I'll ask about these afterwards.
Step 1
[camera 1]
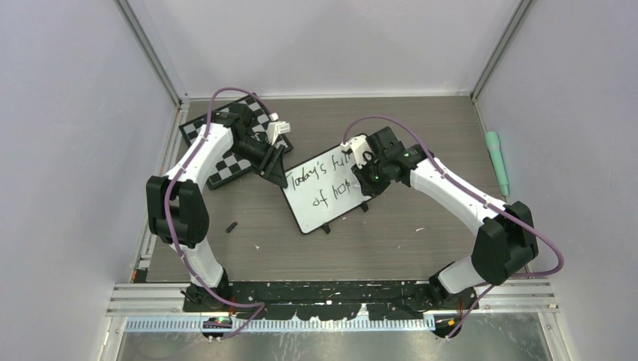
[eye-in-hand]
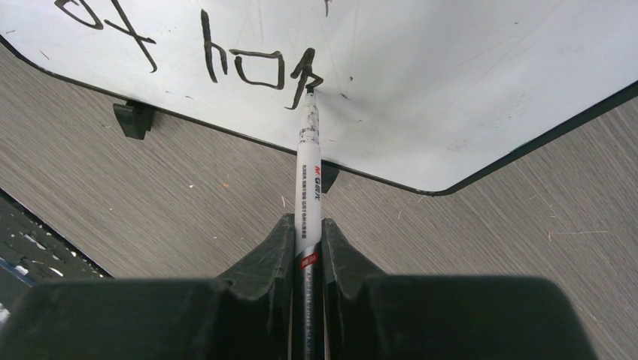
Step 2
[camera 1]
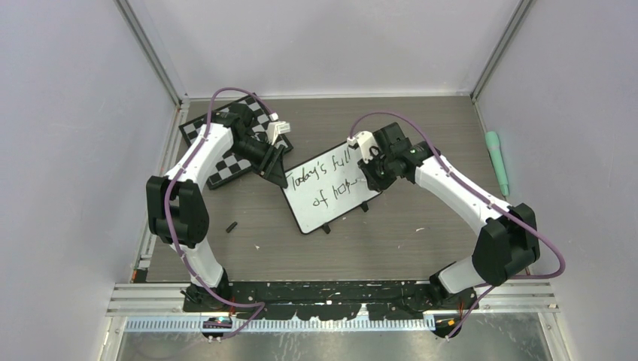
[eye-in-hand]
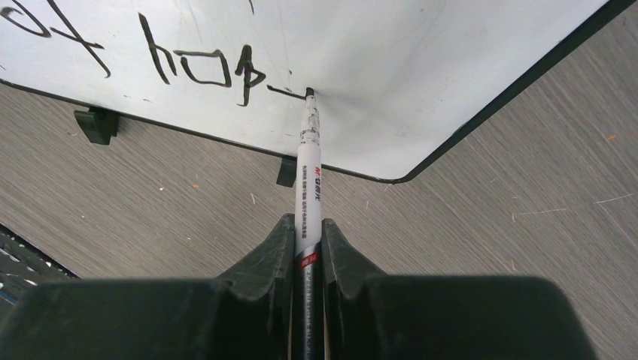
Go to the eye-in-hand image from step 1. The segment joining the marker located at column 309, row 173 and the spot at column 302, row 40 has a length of 5.3 centimetres.
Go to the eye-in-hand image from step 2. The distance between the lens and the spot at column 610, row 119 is 24.6 centimetres.
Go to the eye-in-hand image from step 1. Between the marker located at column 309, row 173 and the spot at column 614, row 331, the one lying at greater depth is the spot at column 614, row 331.
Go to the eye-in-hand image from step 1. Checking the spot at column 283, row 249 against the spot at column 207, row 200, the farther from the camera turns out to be the spot at column 207, row 200.
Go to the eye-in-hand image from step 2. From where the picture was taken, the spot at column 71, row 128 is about 25.5 centimetres away.
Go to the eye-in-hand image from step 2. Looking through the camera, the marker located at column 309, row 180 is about 12.7 centimetres away.
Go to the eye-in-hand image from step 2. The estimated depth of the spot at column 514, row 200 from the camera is 26.9 centimetres.
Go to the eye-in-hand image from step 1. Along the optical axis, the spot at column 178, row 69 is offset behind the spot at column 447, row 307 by 13.9 centimetres.
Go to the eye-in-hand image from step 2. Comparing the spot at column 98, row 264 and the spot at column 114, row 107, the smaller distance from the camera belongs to the spot at column 114, row 107.
